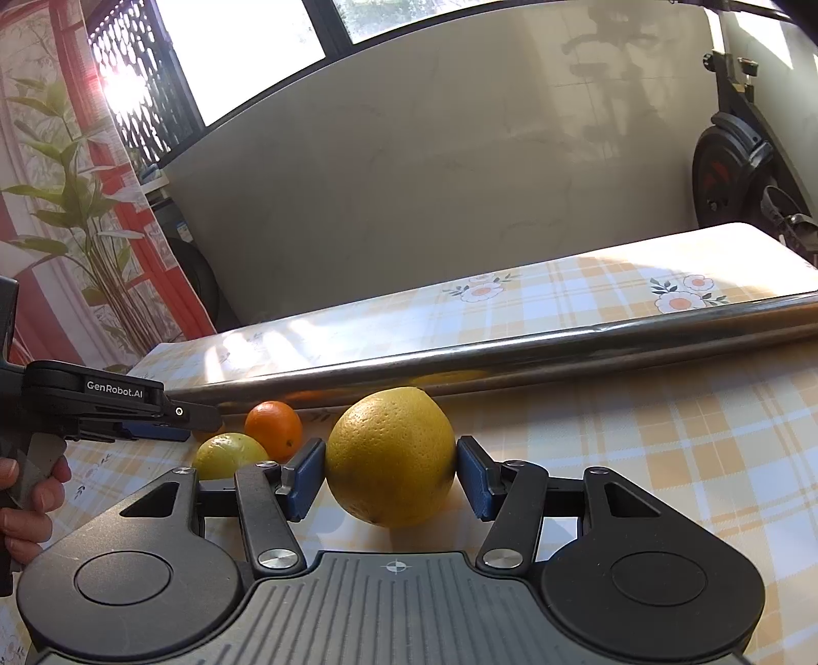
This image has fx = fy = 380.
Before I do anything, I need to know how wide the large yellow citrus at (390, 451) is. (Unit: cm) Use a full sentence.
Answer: The real width of the large yellow citrus at (390, 451) is roughly 4.4 centimeters.
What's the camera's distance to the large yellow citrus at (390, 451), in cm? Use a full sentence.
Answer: The camera is separated from the large yellow citrus at (390, 451) by 11.8 centimeters.
